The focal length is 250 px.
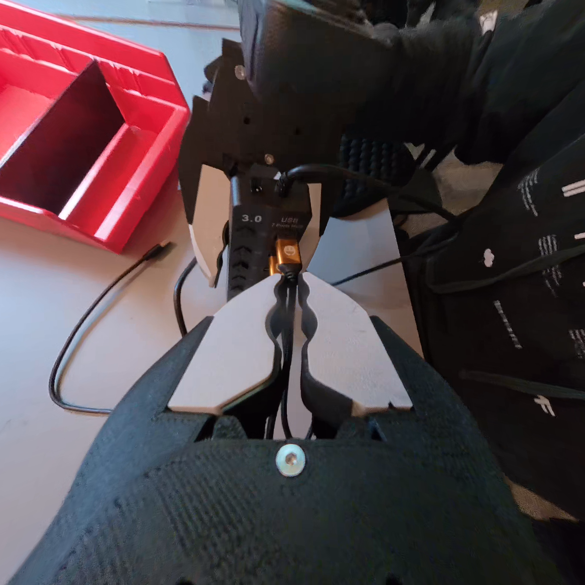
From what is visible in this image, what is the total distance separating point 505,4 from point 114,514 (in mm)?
1363

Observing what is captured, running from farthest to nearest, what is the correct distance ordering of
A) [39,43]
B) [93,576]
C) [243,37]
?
[39,43] → [243,37] → [93,576]

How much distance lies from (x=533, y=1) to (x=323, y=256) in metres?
0.616

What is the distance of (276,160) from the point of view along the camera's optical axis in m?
0.154

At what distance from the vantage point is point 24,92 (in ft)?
1.131

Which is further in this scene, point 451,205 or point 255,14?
point 451,205

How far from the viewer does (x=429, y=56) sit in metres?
0.229

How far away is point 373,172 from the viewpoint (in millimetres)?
350

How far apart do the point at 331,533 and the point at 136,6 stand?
70.9 cm

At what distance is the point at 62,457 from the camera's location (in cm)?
23.8

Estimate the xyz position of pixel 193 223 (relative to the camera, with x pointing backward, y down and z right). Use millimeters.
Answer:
(-167, -47, -67)

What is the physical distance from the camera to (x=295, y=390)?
277mm

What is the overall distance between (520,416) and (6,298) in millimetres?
544

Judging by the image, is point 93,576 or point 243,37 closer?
point 93,576

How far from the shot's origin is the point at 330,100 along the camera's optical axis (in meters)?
0.080

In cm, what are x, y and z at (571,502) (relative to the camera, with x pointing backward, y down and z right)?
(-20.4, 17.5, 23.2)

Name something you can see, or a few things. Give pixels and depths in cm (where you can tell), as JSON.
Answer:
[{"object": "black USB hub", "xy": [253, 240], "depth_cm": 15.2}, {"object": "black cable", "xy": [286, 332]}, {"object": "orange USB plug", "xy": [286, 253], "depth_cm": 14.5}, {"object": "white table", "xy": [31, 316], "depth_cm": 27.0}, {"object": "red divided bin", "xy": [95, 132], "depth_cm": 31.1}]

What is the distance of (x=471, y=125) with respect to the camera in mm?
280
